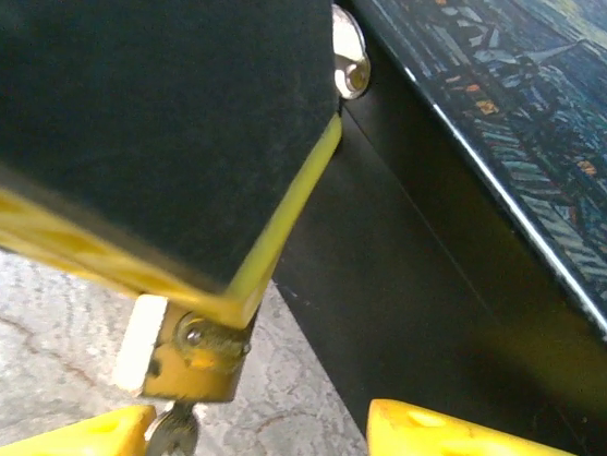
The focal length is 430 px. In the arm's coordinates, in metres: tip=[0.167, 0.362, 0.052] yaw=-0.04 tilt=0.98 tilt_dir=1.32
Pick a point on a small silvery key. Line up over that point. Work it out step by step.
Small silvery key: at (170, 442)
Going straight down, the gripper lands at: (229, 441)
Offset right in the picture: about -0.021 m
Offset up in the picture: about -0.005 m
Picture right, in the arm's axes = (cos(yaw), sin(yaw)) = (cos(-0.04), sin(-0.04)) = (0.999, -0.040)
Picture up, in the arm's axes = (-sin(yaw), cos(yaw)) = (0.040, 0.999)
Move = offset right * picture right + offset up * picture up = -0.021 * (0.999, -0.040) + (-0.005) * (0.040, 0.999) = (-0.021, -0.004) m
New position = tip + move = (0.167, 0.362) + (-0.021, -0.004) = (0.146, 0.358) m
Length of the move = sqrt((-0.021)^2 + (-0.004)^2) = 0.021 m
Lined up already (within 0.02 m)? 0.021 >= 0.02, so no
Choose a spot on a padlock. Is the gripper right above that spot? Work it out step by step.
Padlock: at (195, 366)
Going straight down, the gripper lands at: (229, 441)
Offset right in the picture: about -0.018 m
Offset up in the picture: about 0.006 m
Picture right, in the arm's axes = (cos(yaw), sin(yaw)) = (cos(-0.04), sin(-0.04)) = (0.999, -0.040)
Picture up, in the arm's axes = (-sin(yaw), cos(yaw)) = (0.040, 0.999)
Move = offset right * picture right + offset up * picture up = -0.018 * (0.999, -0.040) + 0.006 * (0.040, 0.999) = (-0.018, 0.007) m
New position = tip + move = (0.167, 0.362) + (-0.018, 0.007) = (0.149, 0.369) m
Length of the move = sqrt((-0.018)^2 + 0.007^2) = 0.019 m
Lined up (within 0.02 m)? 0.019 < 0.02, so yes
